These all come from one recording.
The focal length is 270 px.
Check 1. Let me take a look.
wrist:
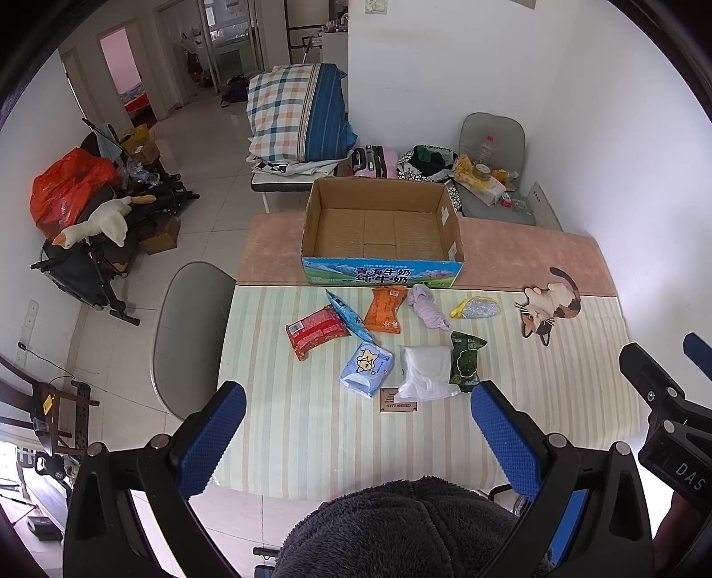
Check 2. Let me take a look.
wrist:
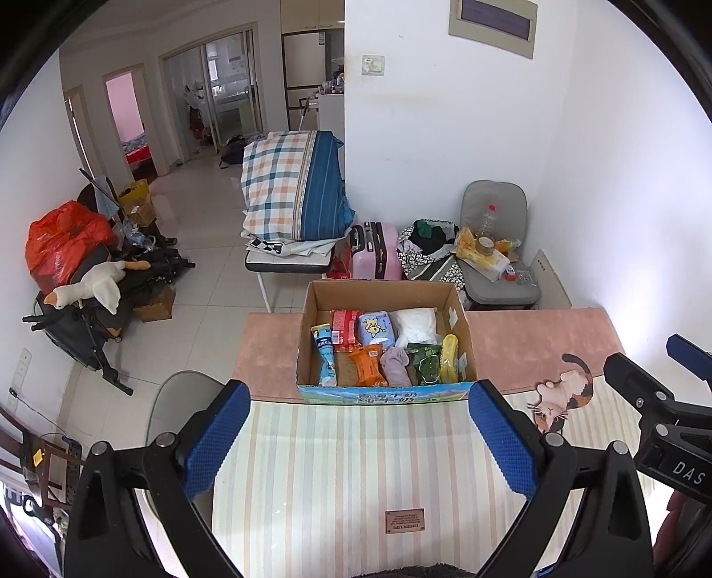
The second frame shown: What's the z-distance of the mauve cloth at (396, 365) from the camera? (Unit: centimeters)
55
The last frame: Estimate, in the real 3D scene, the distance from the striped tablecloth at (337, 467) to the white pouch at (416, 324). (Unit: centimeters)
35
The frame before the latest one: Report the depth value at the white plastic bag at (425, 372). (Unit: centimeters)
48
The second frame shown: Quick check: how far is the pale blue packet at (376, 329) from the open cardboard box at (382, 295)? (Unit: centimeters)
8
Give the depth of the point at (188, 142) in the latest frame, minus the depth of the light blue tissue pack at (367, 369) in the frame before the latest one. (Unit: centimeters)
290
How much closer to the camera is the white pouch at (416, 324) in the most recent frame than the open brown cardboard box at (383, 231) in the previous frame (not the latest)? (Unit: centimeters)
9
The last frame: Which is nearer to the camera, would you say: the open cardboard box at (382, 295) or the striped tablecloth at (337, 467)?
striped tablecloth
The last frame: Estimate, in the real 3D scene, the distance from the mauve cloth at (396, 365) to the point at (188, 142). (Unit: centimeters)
501
